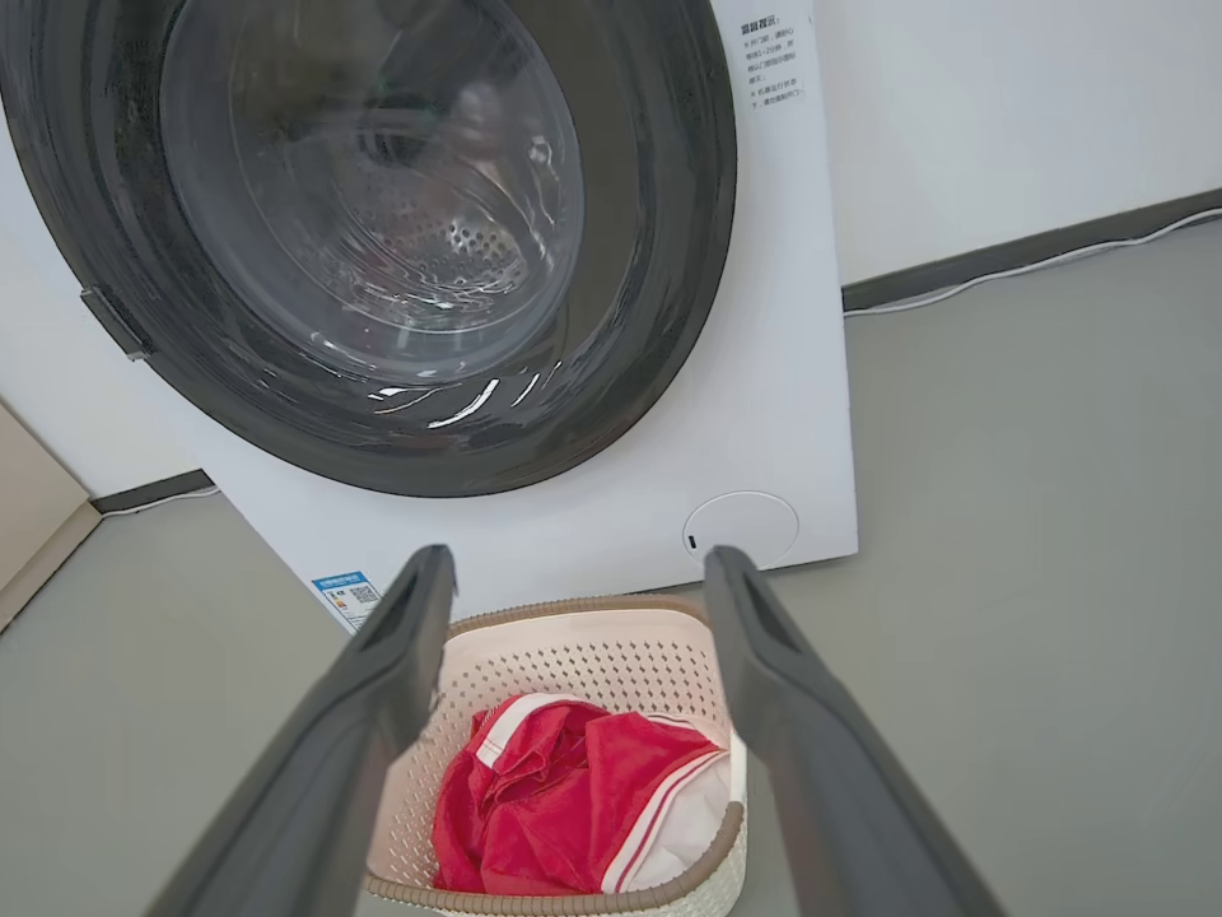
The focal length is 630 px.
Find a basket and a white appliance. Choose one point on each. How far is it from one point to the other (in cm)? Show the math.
Basket: at (618, 651), depth ≈ 55.9 cm
White appliance: at (443, 231), depth ≈ 51.8 cm
Difference across the image ≈ 38.4 cm
Depth difference = 55.9 − 51.8 = 4.1 cm
Total distance = √(difference across the image² + depth difference²) = √(38.4² + 4.1²) = 38.6 cm
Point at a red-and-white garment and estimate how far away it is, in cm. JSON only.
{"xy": [584, 787], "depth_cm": 48.7}
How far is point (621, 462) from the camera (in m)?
0.611
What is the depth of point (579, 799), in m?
0.477
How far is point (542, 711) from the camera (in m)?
0.553
